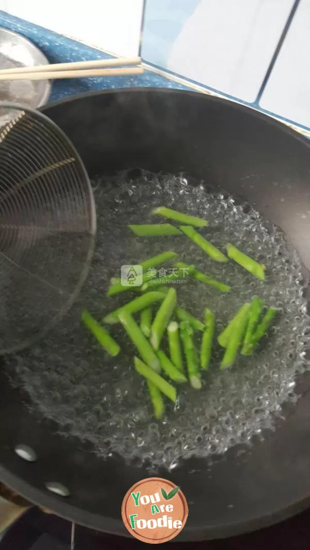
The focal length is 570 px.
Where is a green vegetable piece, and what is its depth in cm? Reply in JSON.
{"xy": [190, 355], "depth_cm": 43.1}
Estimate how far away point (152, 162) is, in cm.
50.1
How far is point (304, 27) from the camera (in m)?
0.396
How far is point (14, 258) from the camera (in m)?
0.413
